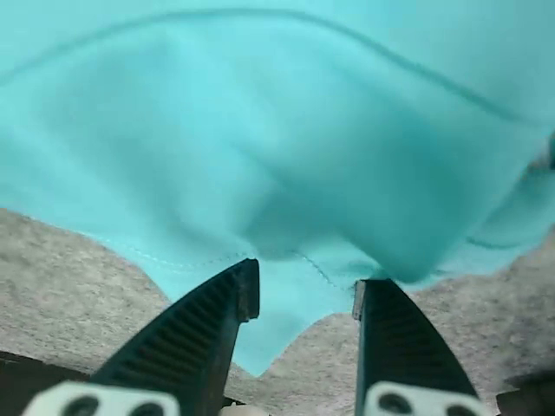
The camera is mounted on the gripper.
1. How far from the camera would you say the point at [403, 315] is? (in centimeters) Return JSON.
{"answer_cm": 10.2}
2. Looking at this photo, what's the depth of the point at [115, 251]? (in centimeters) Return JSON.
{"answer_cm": 14.8}
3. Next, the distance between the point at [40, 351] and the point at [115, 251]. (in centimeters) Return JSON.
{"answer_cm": 14.5}
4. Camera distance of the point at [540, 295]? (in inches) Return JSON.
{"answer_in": 5.2}
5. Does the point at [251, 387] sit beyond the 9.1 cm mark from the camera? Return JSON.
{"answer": true}
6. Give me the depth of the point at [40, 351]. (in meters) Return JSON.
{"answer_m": 0.240}
